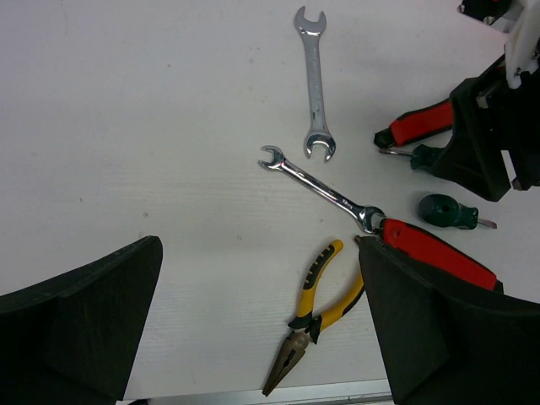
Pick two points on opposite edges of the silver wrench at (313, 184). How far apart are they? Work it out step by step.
Actual size ~ 12.8 cm
Opposite edges: (271, 159), (378, 224)
Apparent size = sqrt((378 - 271)**2 + (224 - 159)**2) = 125 px
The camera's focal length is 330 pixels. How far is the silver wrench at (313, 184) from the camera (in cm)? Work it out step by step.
Depth = focal length * actual size / apparent size = 330 * 12.8 / 125 = 33.8 cm
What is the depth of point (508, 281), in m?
0.358
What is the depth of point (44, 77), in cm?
31.3
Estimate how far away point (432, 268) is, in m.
0.100
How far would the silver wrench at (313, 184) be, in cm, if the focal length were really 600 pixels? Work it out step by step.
Depth = focal length * actual size / apparent size = 600 * 12.8 / 125 = 61.4 cm
